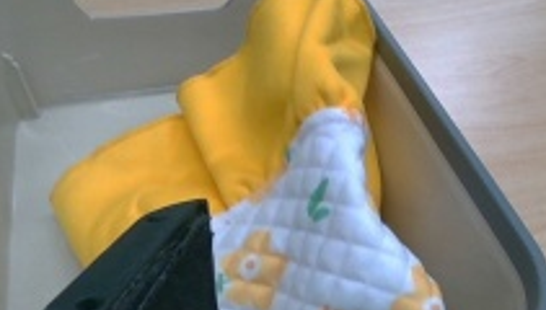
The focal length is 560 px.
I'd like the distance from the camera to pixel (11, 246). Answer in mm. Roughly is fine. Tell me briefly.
Roughly 280 mm from the viewpoint.
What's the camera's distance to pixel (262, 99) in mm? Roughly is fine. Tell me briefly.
Pixel (262, 99) sits about 244 mm away.
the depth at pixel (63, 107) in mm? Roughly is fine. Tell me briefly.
The depth is 352 mm.
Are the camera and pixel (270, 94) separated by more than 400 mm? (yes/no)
no
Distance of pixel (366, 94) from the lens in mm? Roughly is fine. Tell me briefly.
Around 280 mm.
